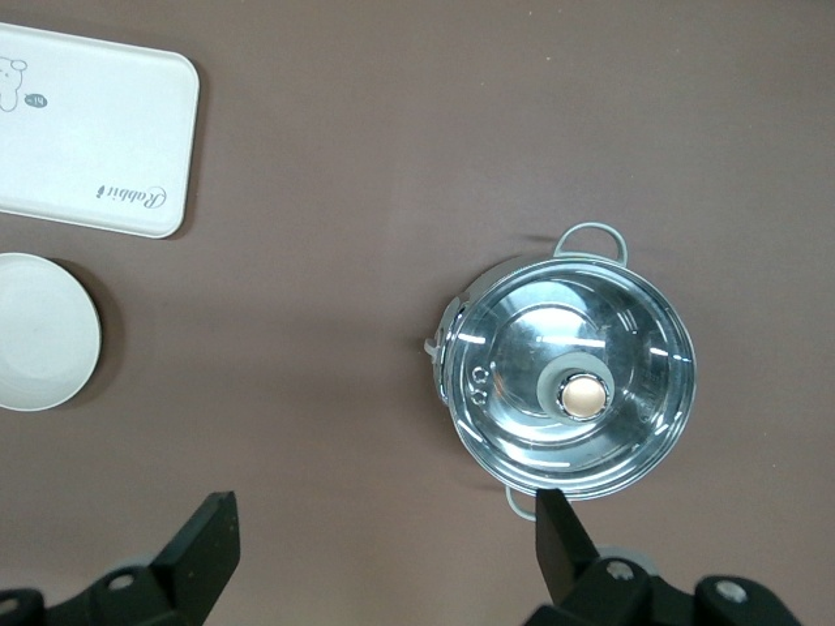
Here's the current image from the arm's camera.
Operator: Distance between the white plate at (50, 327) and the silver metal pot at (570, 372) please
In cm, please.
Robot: About 63.6 centimetres
